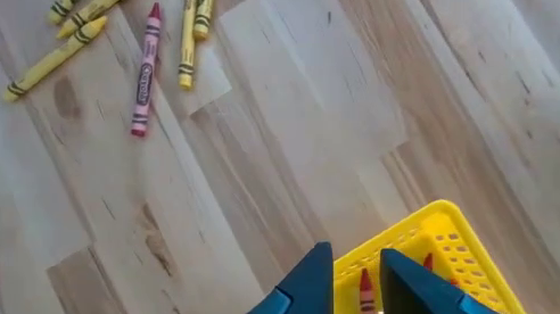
Would the reddish crayon at (139, 122) survive a crop that discards everything to the left of the gripper? -> No.
To tap the reddish crayon at (139, 122) on the edge nearest to the gripper, which edge should the gripper aim for, right or left as seen by the camera? -> Right.
To find the yellow crayon at (91, 29) in a copy of this photo rotated 180 degrees, should you look on the left or right? -> Right.
Would shoving the yellow tray at (455, 242) rightward bring it closer to the middle of the picture? -> No.
To blur out the part of the yellow tray at (455, 242) for privacy, which half of the image should I blur, left or right? -> Right.
